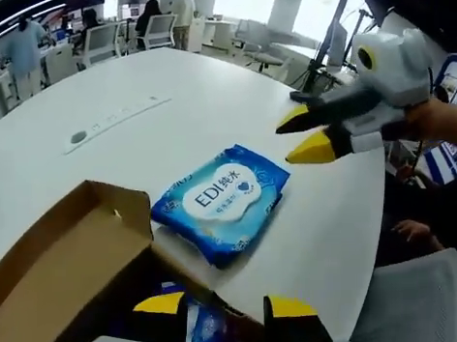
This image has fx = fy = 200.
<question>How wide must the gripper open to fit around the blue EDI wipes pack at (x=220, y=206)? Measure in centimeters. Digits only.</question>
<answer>11.2</answer>
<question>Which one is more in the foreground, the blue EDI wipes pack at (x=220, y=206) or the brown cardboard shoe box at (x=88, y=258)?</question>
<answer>brown cardboard shoe box</answer>
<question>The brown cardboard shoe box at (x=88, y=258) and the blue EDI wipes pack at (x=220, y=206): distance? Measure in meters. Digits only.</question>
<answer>0.156</answer>
